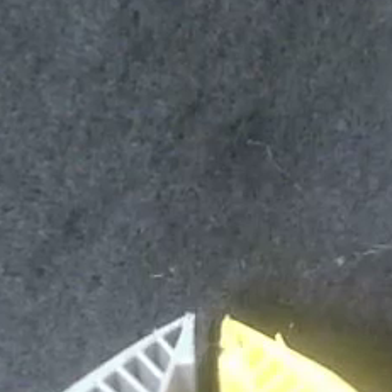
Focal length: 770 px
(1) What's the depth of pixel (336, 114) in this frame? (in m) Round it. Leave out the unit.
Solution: 0.14
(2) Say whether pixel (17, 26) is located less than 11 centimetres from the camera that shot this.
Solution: No.
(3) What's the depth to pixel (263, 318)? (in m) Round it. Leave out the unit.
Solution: 0.15
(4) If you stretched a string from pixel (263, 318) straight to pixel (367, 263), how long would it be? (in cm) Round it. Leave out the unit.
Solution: 2
